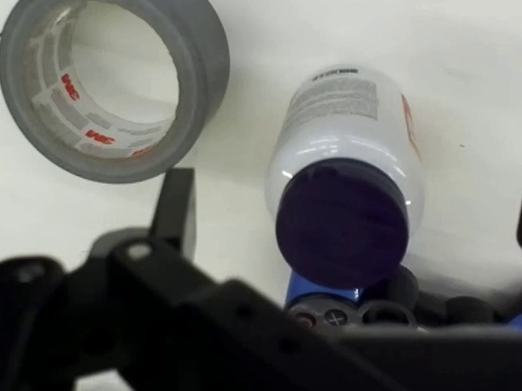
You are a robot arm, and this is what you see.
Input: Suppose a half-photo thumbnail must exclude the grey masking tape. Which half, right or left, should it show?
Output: Right
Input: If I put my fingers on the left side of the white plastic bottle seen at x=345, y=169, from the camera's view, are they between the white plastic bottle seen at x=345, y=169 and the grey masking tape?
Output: Yes
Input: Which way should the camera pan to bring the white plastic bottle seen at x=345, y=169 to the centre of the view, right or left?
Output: Right
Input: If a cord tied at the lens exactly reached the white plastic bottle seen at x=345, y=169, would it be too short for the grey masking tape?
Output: Yes
